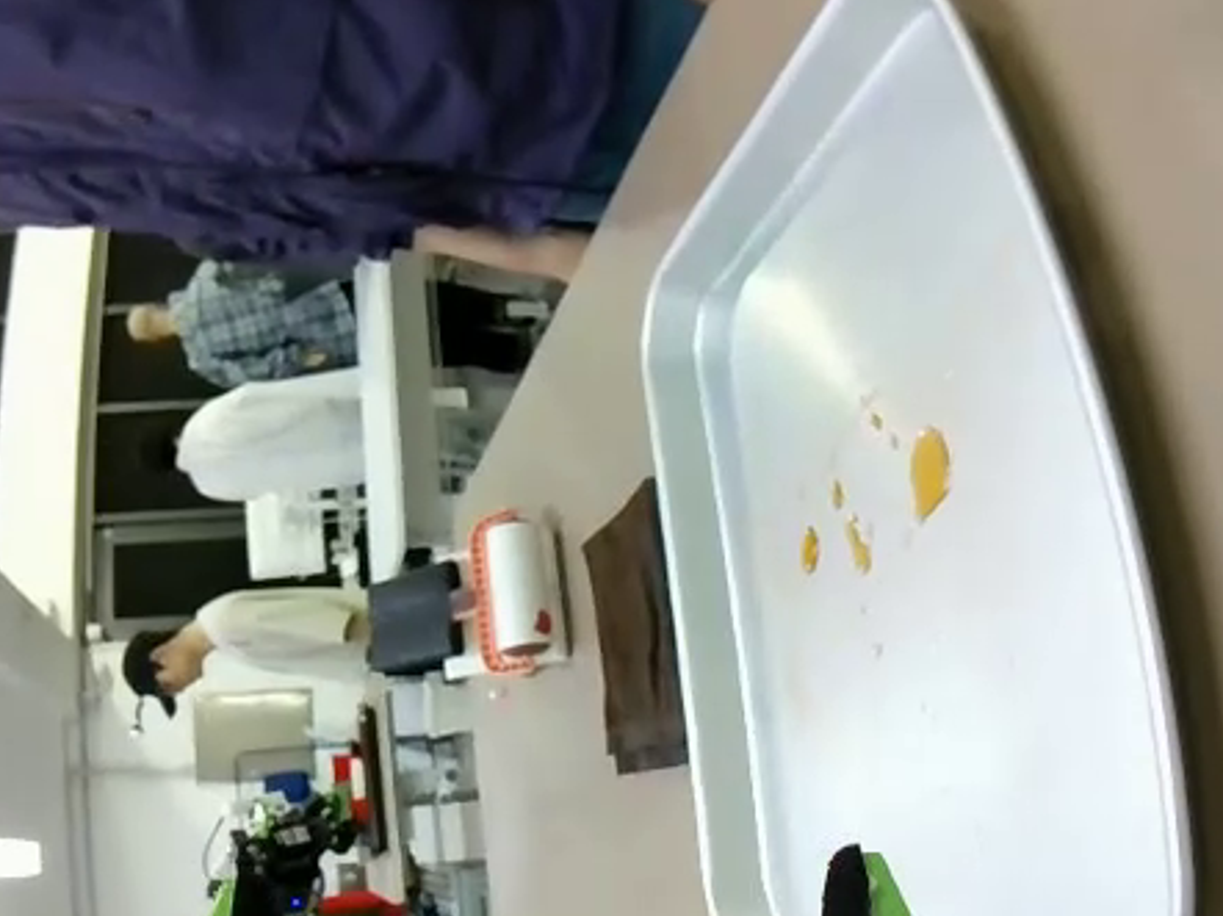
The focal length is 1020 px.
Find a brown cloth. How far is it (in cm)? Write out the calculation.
Position in the image: (626, 552)
Edges: (620, 514), (650, 767)
Apparent size = √((650 − 620)² + (767 − 514)²) = 255 px
Actual size ≈ 16.8 cm
Depth = focal length × actual size ÷ apparent size = 1020 × 16.8 ÷ 255 = 67.2 cm
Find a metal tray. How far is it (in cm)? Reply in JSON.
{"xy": [950, 709], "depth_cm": 33.2}
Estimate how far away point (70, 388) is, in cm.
511.0
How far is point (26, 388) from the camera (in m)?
5.03
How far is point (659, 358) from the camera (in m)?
0.53
